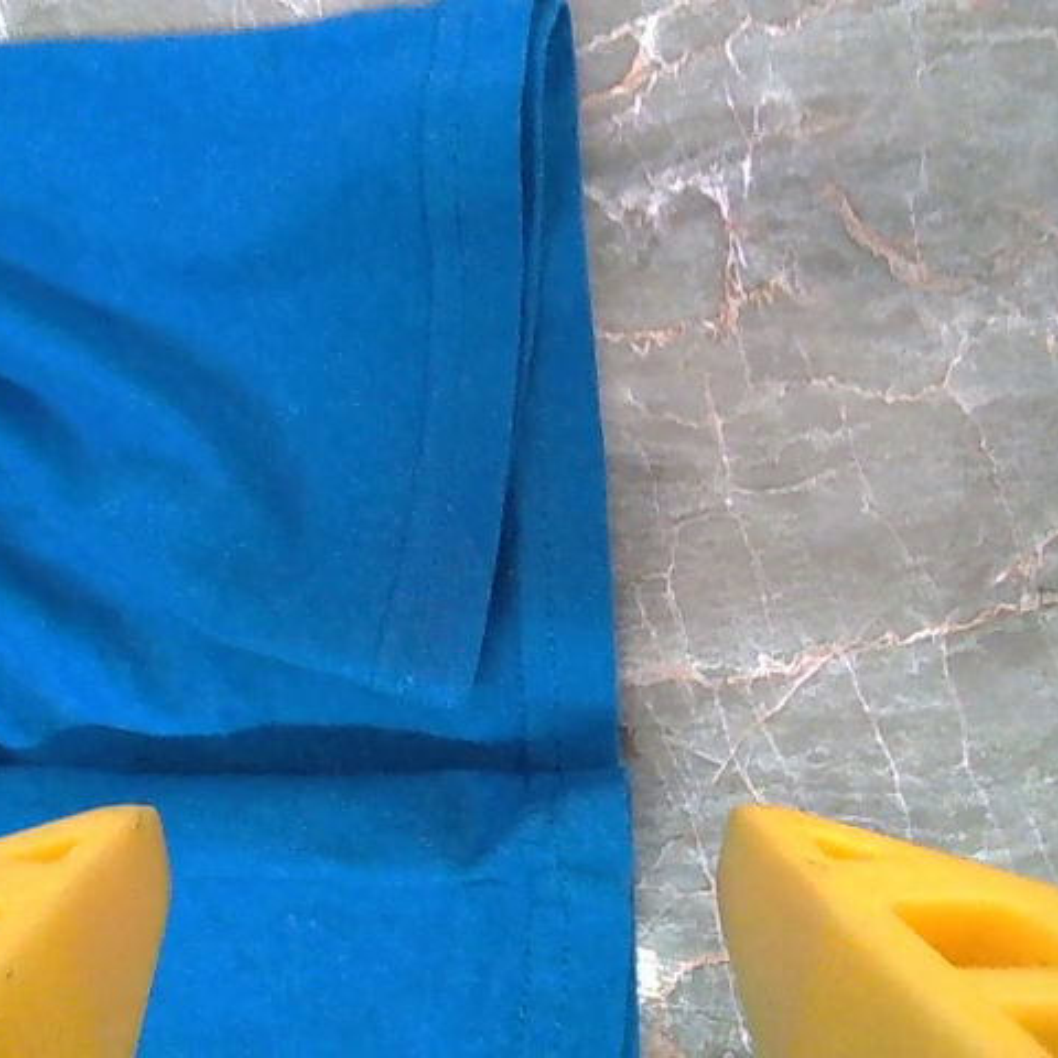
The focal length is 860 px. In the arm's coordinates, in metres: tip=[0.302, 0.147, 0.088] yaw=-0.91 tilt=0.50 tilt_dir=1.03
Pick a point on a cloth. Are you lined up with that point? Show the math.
Cloth: pixel (168, 479)
Going straight down, the gripper lands at: (511, 713)
Gap right in the picture ≈ -0.064 m
Gap up in the picture ≈ 0.043 m
Picture right, in the arm's axes = (cos(yaw), sin(yaw)) = (cos(-0.91), sin(-0.91)) = (0.614, -0.790)
Picture up, in the arm's axes = (-sin(yaw), cos(yaw)) = (0.790, 0.614)
Move = gap right × picture right + gap up × picture up = -0.064 × (0.614, -0.790) + 0.043 × (0.790, 0.614) = (-0.005, 0.077) m
Goal = tip + move = (0.302, 0.147) + (-0.005, 0.077) = (0.297, 0.224) m
Distance to move = √((-0.005)² + 0.077²) = 0.077 m
Lined up (within 0.02 m)? 0.077 ≥ 0.02, so no
